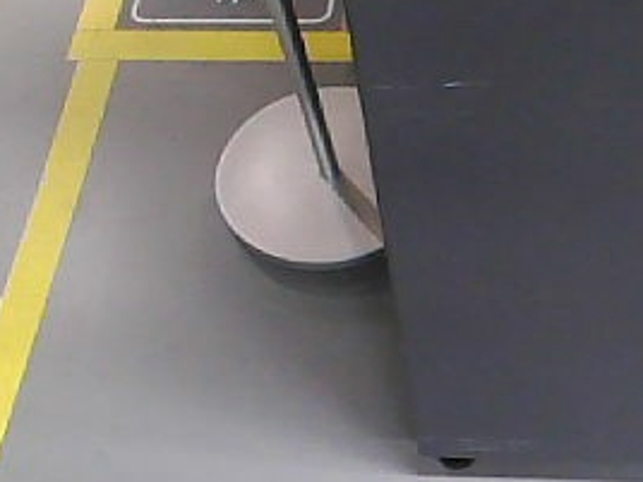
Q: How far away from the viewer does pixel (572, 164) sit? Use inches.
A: 31.0
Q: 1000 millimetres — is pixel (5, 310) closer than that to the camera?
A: no
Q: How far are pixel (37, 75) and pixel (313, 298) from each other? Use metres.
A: 0.548
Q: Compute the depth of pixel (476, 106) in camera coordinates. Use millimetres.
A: 757
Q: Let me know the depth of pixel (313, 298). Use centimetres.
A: 134.3
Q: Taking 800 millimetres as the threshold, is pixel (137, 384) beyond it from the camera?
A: yes
